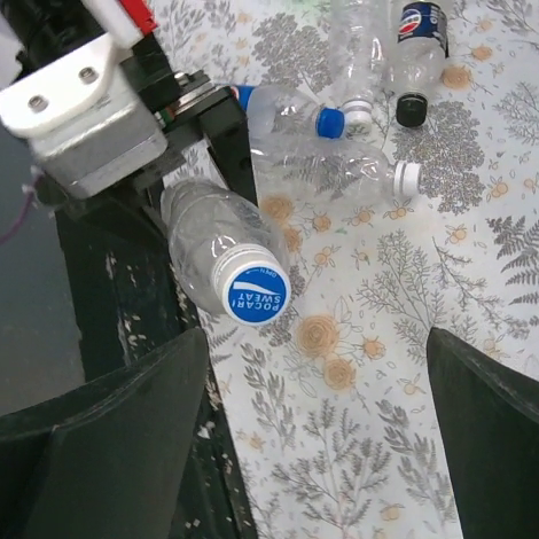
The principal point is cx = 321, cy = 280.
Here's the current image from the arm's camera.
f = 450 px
Question: how far away is the blue-labelled bottle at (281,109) from the gripper's fingertips in x, y and z? use millimeters and camera axes x forward, y right, z down, measuring from the fingertips.
Answer: (311, -40, -194)

